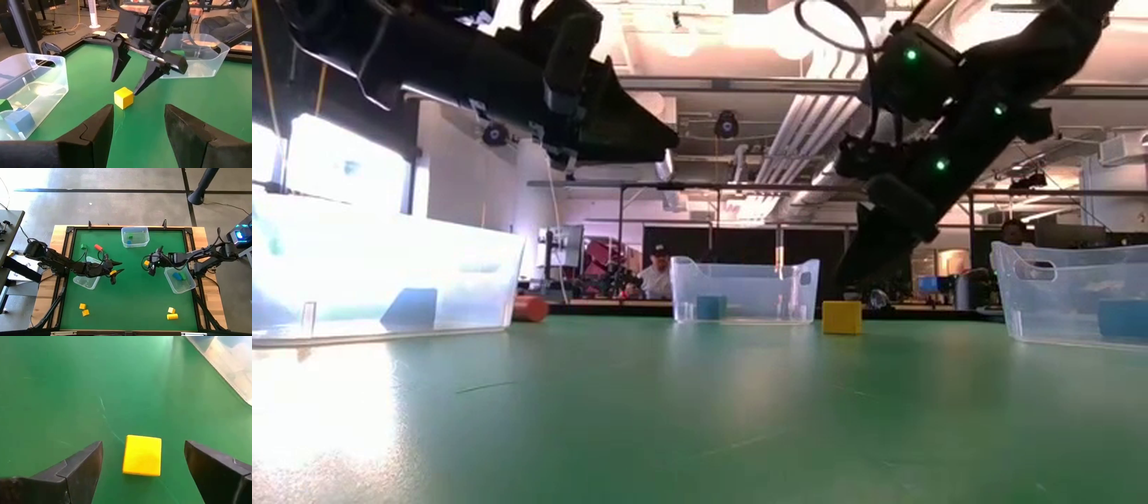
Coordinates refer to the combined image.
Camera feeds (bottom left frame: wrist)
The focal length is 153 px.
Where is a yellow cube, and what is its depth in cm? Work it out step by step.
Location: (142, 454)
Endpoints: (140, 475), (144, 436)
Size in pixels = sqrt((144 - 140)^2 + (475 - 436)^2) = 39 px
Actual size: about 3.2 cm
Depth = focal length * actual size / size in pixels = 153 * 3.2 / 39 = 12.6 cm
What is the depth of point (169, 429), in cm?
16.6
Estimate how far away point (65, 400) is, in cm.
17.2
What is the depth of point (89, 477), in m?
0.08
